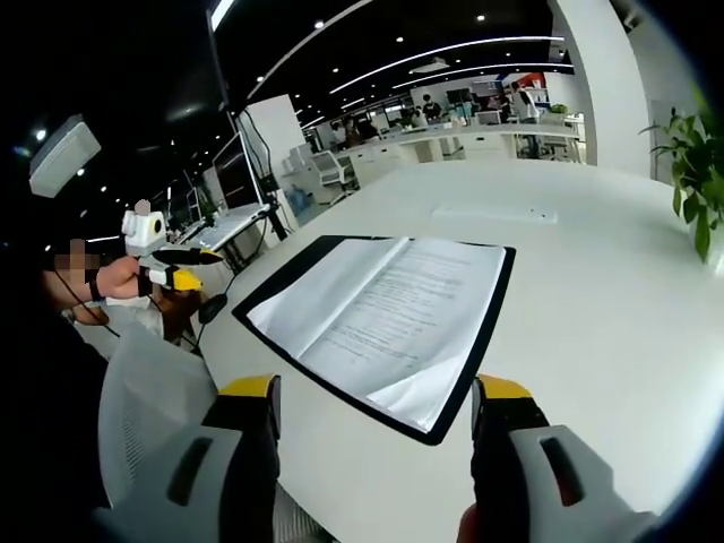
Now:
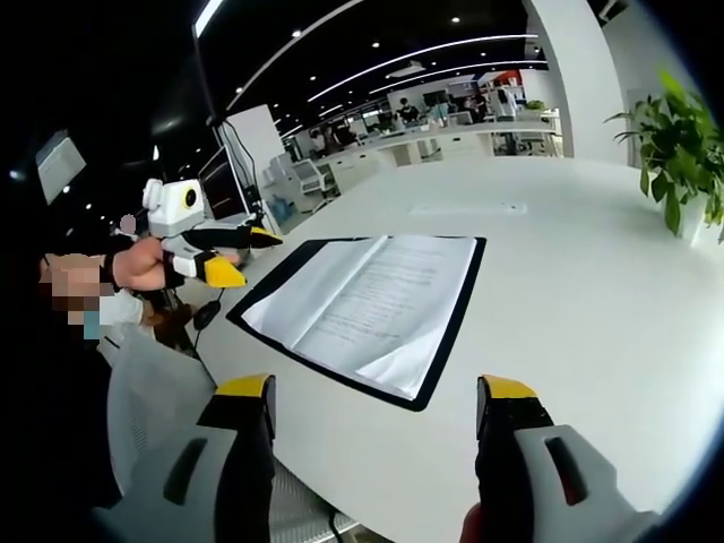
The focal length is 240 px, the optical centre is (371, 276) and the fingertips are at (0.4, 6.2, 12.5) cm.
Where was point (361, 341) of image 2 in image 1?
[375, 359]
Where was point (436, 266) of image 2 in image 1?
[461, 277]
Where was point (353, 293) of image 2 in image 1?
[368, 301]
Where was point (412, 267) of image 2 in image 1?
[435, 276]
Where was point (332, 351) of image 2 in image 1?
[342, 368]
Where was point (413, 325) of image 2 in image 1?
[434, 345]
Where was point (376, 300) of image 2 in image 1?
[394, 312]
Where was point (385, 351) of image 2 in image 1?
[401, 375]
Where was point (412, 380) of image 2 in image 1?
[429, 412]
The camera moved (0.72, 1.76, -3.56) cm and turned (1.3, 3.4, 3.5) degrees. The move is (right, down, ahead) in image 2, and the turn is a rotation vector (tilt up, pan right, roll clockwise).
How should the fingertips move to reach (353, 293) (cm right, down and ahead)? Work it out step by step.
Same point in image 1: (368, 301)
Lens distortion: small
With the camera's turn undone = (368, 301) rotated by (-1.3, -3.4, -3.5) degrees = (355, 307)
Disparity in y = 307 − 293 = 14 px
Pixels from centre = 307 − 276 = 31 px
Depth = (focal length × move down − pixels from centre × move ahead) / disparity = (240 × 1.76 − 31 × (-3.56)) / 14 = (422.4 − (-110.36)) / 14 = 532.76 / 14 = 38.1 cm
Right of the camera = (x − centre x) × depth / focal length = (353 − 371) × 38.1 / 240 = -2.9 cm
Down from the camera = (y − centre y) × depth / focal length = (293 − 276) × 38.1 / 240 = 2.7 cm
From the fingertips = (right, down, depth) − fingertips = (-2.9, 2.7, 38.1) − (0.4, 6.2, 12.5) = (-3.3, -3.5, 25.6) cm
If I closed now, would that point be between the fingertips? no
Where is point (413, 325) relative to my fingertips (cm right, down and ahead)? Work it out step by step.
Same point in image 1: (434, 345)
Lens distortion: too large to triangulate
Depth by eye ≈ 28.1 cm
Right of the camera ≈ 5.0 cm
Down from the camera ≈ 5.9 cm
From the fingertips = (right, down, depth) − fingertips = (5.0, 5.9, 28.1) − (0.4, 6.2, 12.5) = (4.6, -0.3, 15.6) cm
If I closed now, would that point be between the fingertips? no
